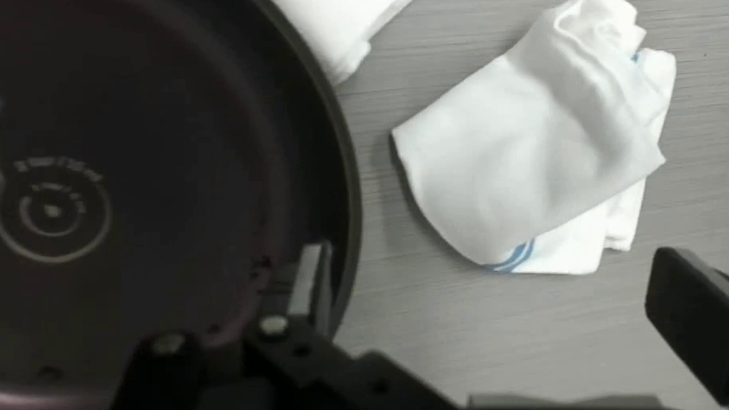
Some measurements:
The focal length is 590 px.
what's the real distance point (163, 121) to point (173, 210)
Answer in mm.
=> 52 mm
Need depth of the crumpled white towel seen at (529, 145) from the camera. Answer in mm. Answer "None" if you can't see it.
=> 361 mm
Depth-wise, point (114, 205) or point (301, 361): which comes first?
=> point (301, 361)
